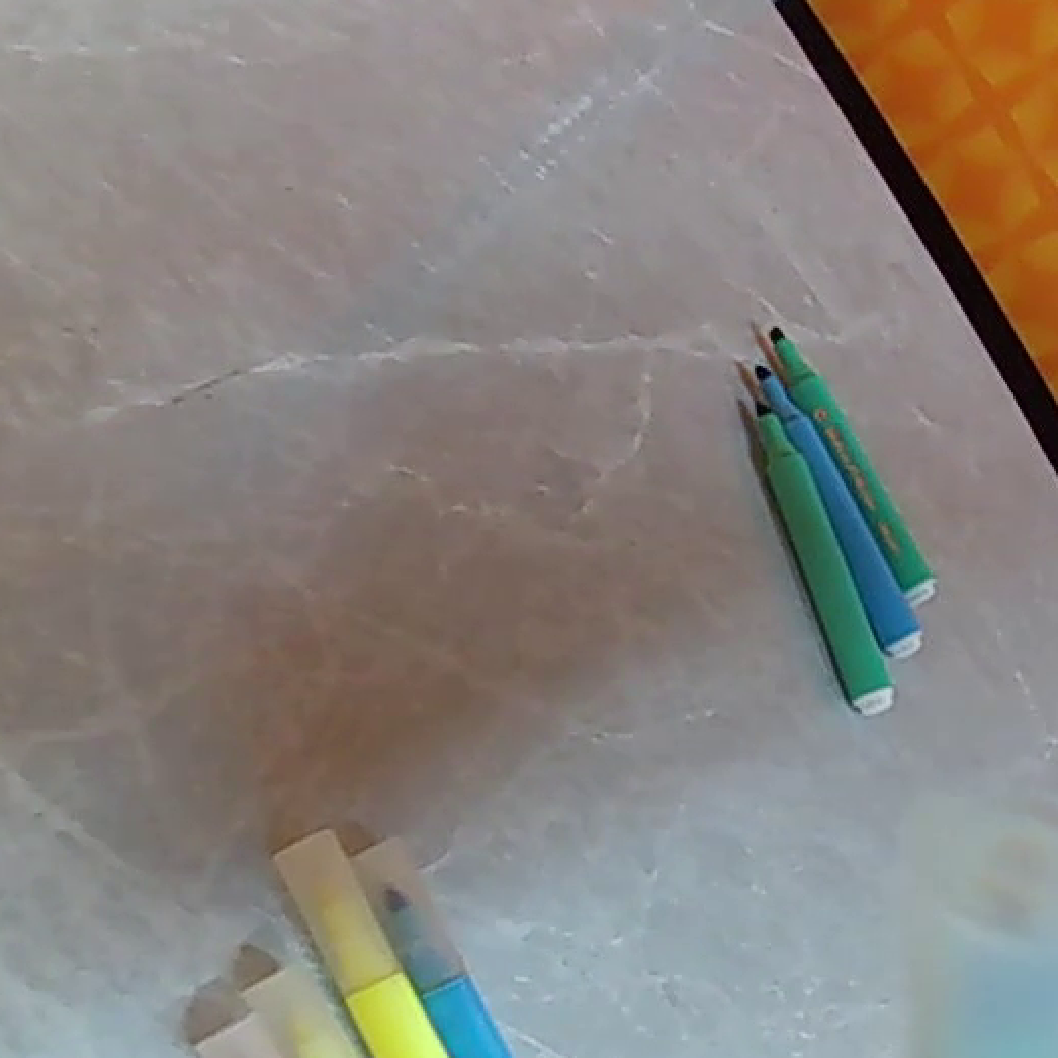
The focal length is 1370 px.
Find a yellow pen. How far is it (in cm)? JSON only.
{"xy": [324, 887], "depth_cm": 28.7}
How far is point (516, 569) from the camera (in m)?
0.387
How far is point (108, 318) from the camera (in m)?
0.317
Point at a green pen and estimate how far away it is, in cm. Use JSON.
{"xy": [800, 377], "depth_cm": 53.0}
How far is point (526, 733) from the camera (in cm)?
36.3
